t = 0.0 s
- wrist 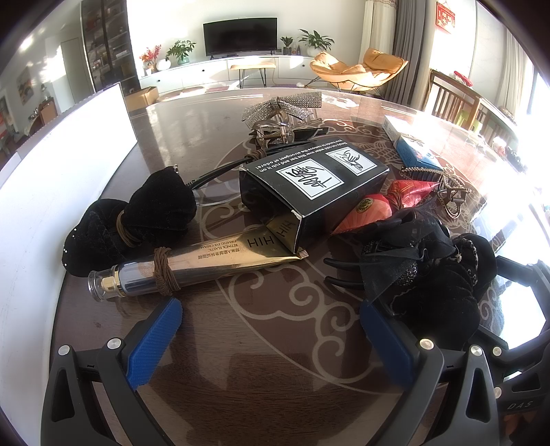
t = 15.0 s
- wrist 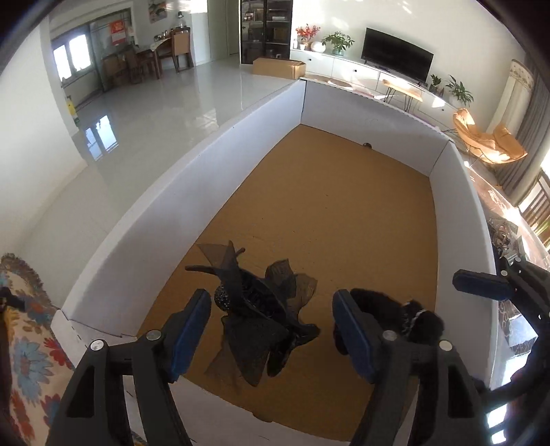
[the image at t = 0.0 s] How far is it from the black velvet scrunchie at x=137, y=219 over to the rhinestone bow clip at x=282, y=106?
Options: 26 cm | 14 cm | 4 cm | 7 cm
14 cm
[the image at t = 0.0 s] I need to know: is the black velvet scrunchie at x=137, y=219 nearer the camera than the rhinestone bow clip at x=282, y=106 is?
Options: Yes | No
Yes
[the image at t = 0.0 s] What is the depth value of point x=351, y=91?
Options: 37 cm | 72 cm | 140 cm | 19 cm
140 cm
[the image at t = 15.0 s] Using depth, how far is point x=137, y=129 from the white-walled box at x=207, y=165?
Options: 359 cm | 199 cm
199 cm
